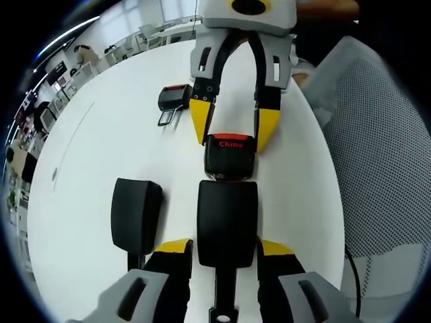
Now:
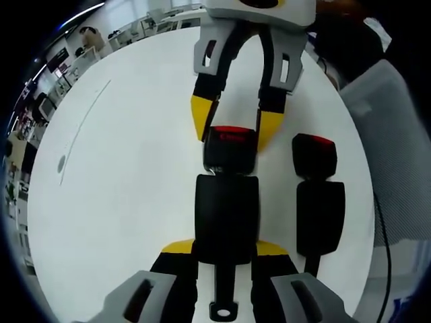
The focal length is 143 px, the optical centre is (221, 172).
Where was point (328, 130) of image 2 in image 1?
hidden
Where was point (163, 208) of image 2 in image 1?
[105, 200]
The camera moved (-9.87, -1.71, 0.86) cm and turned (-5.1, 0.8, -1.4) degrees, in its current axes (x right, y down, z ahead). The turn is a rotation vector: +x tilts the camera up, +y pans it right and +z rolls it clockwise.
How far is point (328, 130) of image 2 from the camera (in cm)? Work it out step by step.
Same point in image 1: hidden, so can't triangulate
Depth by eye: about 16.8 cm
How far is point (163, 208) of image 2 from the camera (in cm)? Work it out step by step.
Same point in image 1: (105, 200)
Lens distortion: too large to triangulate
Depth by eye: about 13.5 cm
